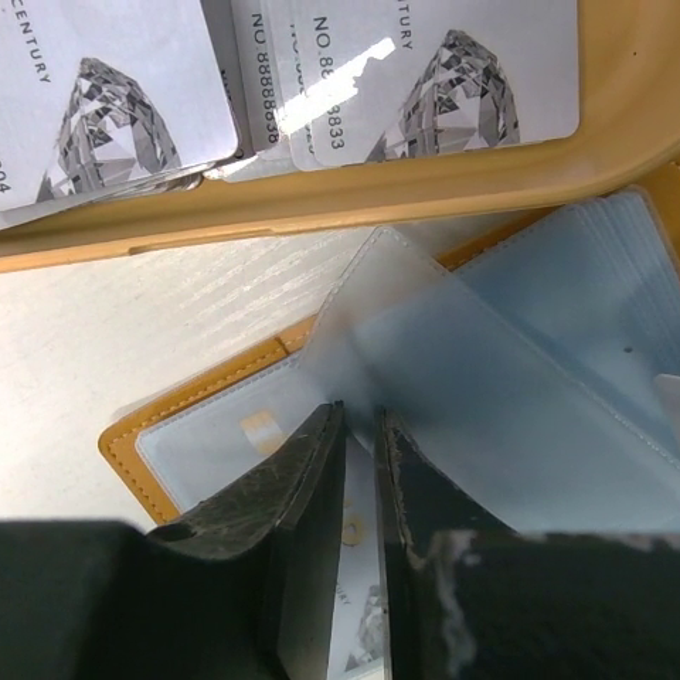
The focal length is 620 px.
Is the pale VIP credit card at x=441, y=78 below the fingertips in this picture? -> No.
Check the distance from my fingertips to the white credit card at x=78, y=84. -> That's about 3.6 in.
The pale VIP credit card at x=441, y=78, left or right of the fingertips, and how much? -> Probably 0.6 in to the right.
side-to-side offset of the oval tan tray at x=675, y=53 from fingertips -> Looks like 2.3 in to the right.
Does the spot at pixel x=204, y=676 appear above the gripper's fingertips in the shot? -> No.
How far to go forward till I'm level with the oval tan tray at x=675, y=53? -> It's 1.3 in.
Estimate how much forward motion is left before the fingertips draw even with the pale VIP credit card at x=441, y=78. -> 1.5 in forward.
